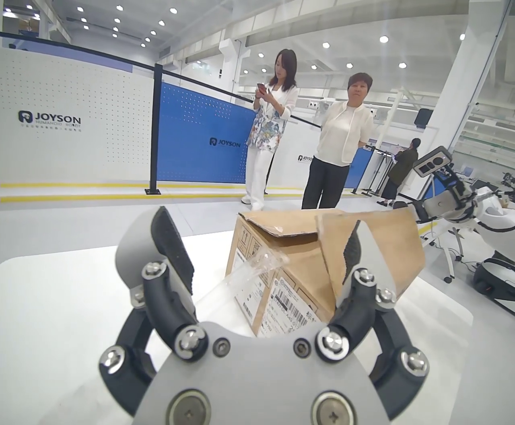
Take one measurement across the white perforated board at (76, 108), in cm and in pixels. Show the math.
Real size ≈ 96.0 cm
Edges: (76, 60), (76, 181)
Apparent size = 181 − 60 = 121 px
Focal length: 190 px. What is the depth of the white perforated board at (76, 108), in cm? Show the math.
Distance = focal length × real size / apparent size = 190 × 96.0 / 121 = 150.7 cm
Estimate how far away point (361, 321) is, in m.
0.07
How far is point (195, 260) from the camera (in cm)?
45.3
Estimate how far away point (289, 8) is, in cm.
489.9
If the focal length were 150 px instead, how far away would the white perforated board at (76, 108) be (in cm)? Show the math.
Distance = focal length × real size / apparent size = 150 × 96.0 / 121 = 119.0 cm
